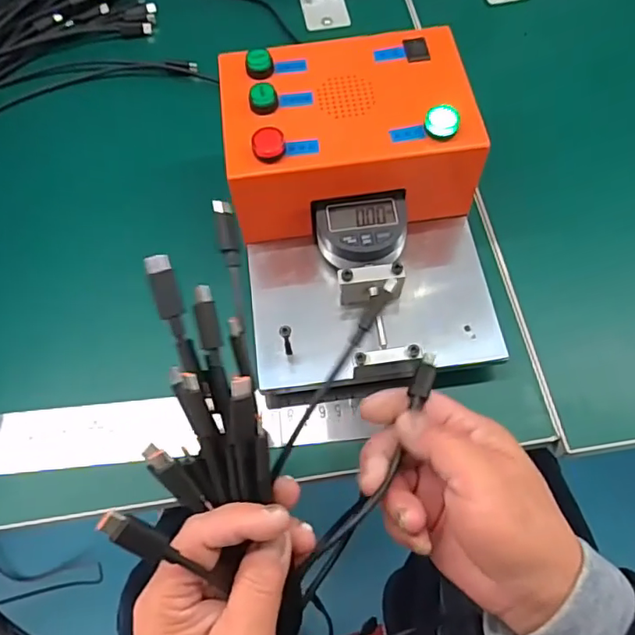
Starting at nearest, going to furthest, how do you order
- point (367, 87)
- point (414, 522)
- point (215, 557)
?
1. point (215, 557)
2. point (414, 522)
3. point (367, 87)

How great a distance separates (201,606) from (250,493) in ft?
0.16

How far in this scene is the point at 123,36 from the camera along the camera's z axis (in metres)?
0.50

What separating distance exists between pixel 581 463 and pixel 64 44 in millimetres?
1292

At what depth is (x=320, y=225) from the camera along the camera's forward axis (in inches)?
13.39

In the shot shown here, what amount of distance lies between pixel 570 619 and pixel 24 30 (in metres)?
0.60

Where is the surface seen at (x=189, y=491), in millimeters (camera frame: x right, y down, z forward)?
(-55, 74, 234)

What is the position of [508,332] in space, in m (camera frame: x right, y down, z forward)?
(0.125, 0.010, 0.362)

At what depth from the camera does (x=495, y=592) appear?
0.25m

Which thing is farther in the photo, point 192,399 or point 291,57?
point 291,57

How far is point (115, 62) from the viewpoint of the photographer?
47.9cm

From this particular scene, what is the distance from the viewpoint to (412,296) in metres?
0.35

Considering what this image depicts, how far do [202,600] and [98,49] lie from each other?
464 mm

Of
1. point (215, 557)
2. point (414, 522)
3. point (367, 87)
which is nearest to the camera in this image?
point (215, 557)

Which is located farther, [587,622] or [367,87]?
[367,87]

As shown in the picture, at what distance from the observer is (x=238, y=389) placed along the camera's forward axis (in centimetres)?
22.4

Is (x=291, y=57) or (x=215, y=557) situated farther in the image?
(x=291, y=57)

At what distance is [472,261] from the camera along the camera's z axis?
35.6 centimetres

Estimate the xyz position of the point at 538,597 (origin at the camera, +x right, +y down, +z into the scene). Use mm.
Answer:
(97, 123, 241)

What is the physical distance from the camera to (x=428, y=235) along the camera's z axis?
0.37 metres

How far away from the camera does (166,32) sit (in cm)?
50.1

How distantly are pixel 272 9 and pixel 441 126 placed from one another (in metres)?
0.29

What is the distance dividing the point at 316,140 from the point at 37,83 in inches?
11.59
